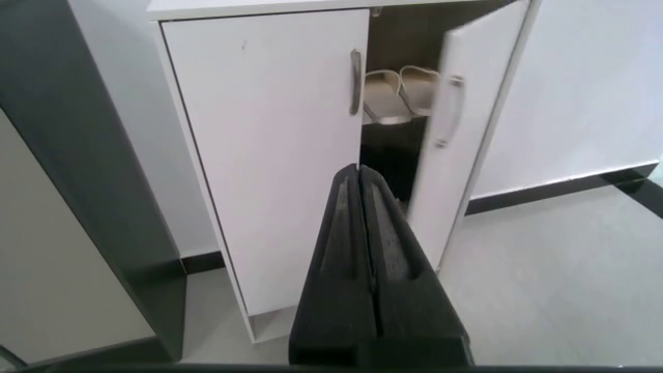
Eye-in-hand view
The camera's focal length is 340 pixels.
### Determine whether the slippers seen at (386, 98) or the spot at pixel (306, 59) is closer to the camera.
the spot at pixel (306, 59)

### Give the 3D distance separating the spot at pixel (31, 81) and the slippers seen at (386, 98).
524mm

### How far away does the spot at pixel (97, 130) sit from the point where this was shot?
598mm

### Is it the spot at pixel (53, 117) or the spot at pixel (107, 237) that's closer to the camera?
the spot at pixel (53, 117)

### does the spot at pixel (31, 81) exceed 200mm in distance from the camera
yes

### how far away is the spot at pixel (521, 229) from the camera in this shot
1145mm

